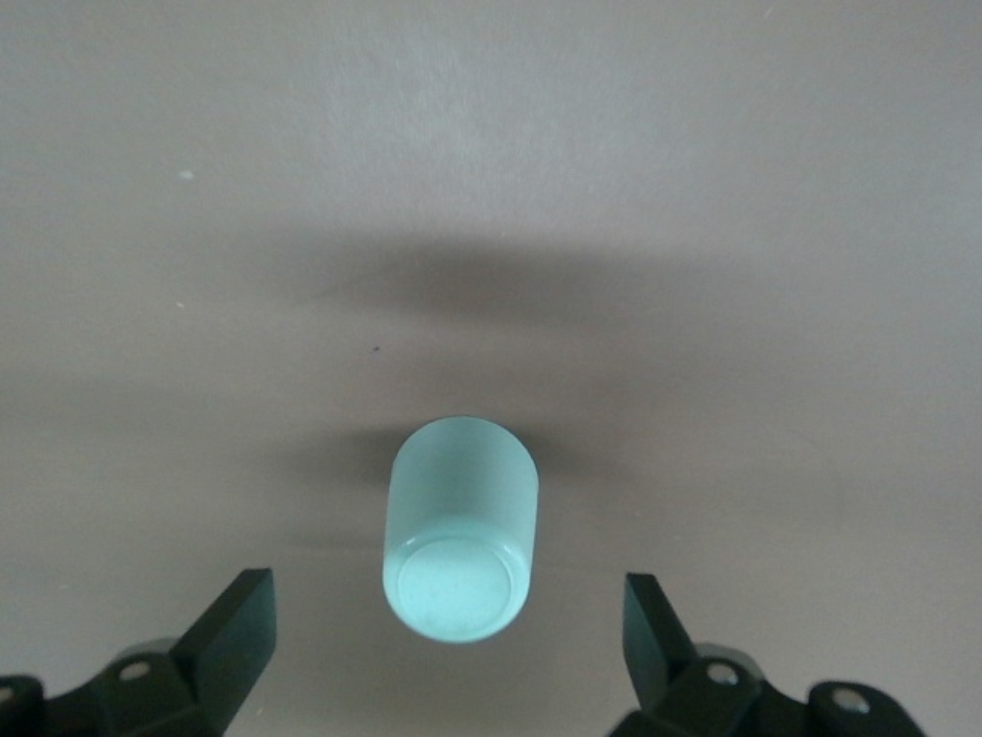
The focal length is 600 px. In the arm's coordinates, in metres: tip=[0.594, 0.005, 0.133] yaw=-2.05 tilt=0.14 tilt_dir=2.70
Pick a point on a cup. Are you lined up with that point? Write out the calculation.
Cup: at (462, 524)
Where the gripper would land: (466, 443)
Offset right in the picture ≈ 0.000 m
Offset up in the picture ≈ -0.010 m
Picture right, in the arm's axes = (cos(yaw), sin(yaw)) = (cos(-2.05), sin(-2.05)) = (-0.461, -0.887)
Picture up, in the arm's axes = (-sin(yaw), cos(yaw)) = (0.887, -0.461)
Move = offset right * picture right + offset up * picture up = 0.000 * (-0.461, -0.887) + (-0.010) * (0.887, -0.461) = (-0.009, 0.005) m
Target = tip + move = (0.594, 0.005) + (-0.009, 0.005) = (0.585, 0.010) m
Length of the move = sqrt((-0.009)^2 + 0.005^2) = 0.010 m
Lined up (within 0.02 m)? 0.010 < 0.02, so yes
